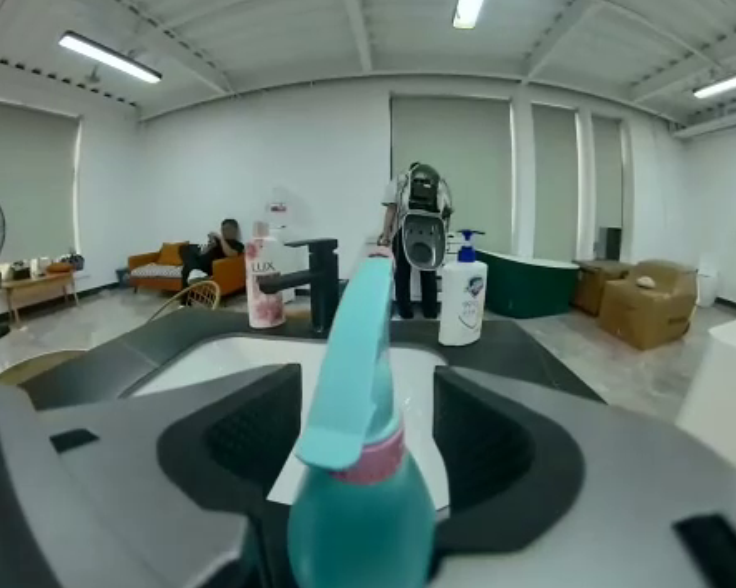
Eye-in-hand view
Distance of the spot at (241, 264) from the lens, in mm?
I'd estimate 2908 mm.
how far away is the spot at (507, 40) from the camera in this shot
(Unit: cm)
I'd say 153.2 cm.
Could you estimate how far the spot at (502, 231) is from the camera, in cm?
276.4 cm or so.
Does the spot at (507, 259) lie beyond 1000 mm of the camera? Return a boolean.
True
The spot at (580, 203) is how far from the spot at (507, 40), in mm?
Best guess: 2151 mm.
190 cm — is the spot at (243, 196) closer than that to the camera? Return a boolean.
False
